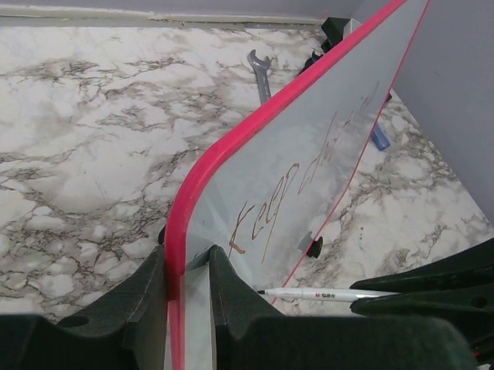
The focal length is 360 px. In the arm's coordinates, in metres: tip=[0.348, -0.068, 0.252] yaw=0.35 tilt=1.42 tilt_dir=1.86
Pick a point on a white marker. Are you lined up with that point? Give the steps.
White marker: at (308, 294)
Going straight down, the gripper lands at: (189, 254)
Error right in the image ~ 0.133 m
Error up in the image ~ 0.027 m, ignoring height (the point only appears below the landing spot because of the viewpoint)
Image right, in the arm's axes = (cos(yaw), sin(yaw)) = (cos(0.35), sin(0.35)) = (0.939, 0.343)
Image up, in the arm's axes = (-sin(yaw), cos(yaw)) = (-0.343, 0.939)
Move = error right * image right + error up * image up = 0.133 * (0.939, 0.343) + 0.027 * (-0.343, 0.939) = (0.116, 0.071) m
New position = tip + move = (0.348, -0.068) + (0.116, 0.071) = (0.464, 0.003) m
Distance to move = sqrt(0.116**2 + 0.071**2) = 0.136 m
Lined up (within 0.02 m)? 0.136 >= 0.02, so no
